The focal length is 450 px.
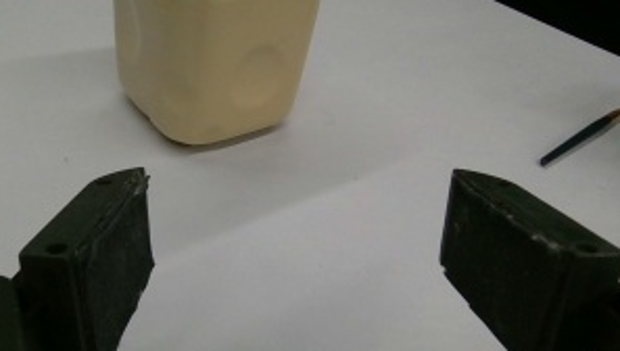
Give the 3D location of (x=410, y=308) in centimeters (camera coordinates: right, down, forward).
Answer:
(4.2, 5.6, 19.3)

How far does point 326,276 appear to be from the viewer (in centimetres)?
19.5

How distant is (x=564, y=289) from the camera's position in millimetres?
76

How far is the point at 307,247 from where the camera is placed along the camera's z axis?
20.5cm

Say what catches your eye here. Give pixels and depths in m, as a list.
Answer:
- cup (216, 36): 0.193 m
- pencil (583, 136): 0.346 m

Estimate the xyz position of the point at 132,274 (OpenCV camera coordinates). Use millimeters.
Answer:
(-37, 21, 90)

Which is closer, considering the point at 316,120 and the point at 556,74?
the point at 316,120

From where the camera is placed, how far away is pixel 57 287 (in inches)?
2.63

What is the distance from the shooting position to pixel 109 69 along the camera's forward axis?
0.924 feet

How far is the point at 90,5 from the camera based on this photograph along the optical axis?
34.9cm

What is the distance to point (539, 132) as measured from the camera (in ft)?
1.138

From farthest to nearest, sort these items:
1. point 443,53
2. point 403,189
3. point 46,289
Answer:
point 443,53
point 403,189
point 46,289

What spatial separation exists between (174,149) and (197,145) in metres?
0.013

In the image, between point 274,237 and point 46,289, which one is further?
point 274,237

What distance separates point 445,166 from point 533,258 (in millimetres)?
209

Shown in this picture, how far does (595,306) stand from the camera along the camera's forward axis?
0.077 metres

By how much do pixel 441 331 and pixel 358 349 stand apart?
0.129 ft

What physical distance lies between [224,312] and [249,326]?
11mm
